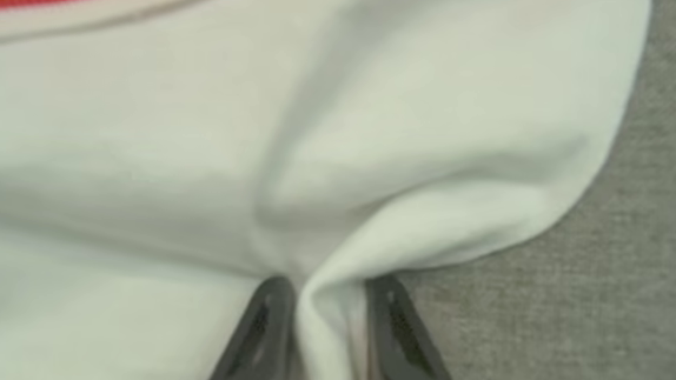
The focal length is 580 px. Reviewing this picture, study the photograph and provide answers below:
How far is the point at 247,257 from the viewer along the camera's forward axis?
8.7 centimetres

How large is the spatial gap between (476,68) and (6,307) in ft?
0.267

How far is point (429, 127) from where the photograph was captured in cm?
8.8

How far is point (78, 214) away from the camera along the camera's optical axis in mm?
85

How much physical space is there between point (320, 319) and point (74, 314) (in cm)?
3.8

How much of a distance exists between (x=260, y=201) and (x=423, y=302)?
0.094 ft

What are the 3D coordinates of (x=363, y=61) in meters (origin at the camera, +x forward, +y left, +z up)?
(0.092, -0.004, 0.020)

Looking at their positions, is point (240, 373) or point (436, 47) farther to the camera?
point (436, 47)

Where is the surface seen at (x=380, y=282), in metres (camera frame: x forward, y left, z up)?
(0.086, -0.006, -0.014)

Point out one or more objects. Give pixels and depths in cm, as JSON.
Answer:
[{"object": "white sleeve", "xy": [25, 213], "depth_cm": 8.6}]

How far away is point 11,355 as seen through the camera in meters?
0.085

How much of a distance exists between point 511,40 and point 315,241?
1.70 inches

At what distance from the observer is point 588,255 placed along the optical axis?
0.289 ft

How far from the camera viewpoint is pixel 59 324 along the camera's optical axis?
0.282 feet

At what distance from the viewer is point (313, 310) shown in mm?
84

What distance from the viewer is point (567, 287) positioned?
0.087m
